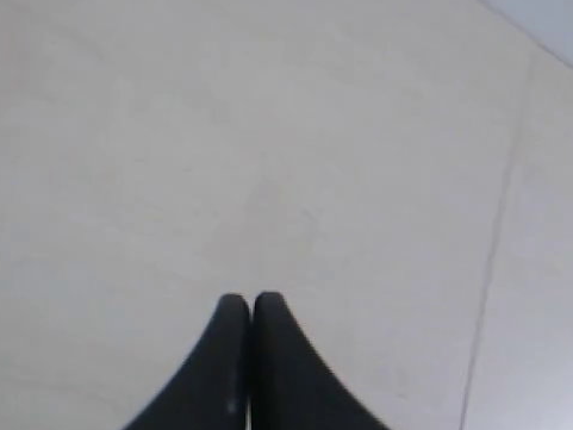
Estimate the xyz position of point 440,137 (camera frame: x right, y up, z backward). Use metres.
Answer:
(0.144, 0.073, -0.558)

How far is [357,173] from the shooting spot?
1.670 ft

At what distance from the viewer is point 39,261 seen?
38.2 cm

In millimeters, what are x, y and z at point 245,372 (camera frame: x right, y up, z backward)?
(-6, -24, -92)

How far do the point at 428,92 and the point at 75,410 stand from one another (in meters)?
0.403

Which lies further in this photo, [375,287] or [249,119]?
[375,287]

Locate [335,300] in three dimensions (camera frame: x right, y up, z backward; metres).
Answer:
(0.039, -0.069, -0.481)

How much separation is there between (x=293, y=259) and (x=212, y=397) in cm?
39.0

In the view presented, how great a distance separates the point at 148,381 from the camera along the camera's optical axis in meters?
0.404

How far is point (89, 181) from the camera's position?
15.88 inches

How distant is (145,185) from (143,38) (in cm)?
11.3

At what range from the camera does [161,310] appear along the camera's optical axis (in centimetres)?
41.5

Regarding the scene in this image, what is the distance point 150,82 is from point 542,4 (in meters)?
0.392

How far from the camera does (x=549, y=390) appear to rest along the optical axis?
573 mm

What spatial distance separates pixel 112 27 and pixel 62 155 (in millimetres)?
105

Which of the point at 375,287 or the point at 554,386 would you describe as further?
the point at 554,386

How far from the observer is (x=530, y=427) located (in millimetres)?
556

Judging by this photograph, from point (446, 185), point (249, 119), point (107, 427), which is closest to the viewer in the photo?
point (107, 427)

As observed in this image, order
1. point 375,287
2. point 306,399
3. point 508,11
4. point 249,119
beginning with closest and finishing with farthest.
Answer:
point 306,399, point 249,119, point 375,287, point 508,11

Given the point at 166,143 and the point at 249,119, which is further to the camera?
the point at 249,119

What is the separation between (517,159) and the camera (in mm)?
601

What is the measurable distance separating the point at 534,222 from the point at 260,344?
56.0 cm

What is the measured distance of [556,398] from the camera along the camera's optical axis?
57.6cm
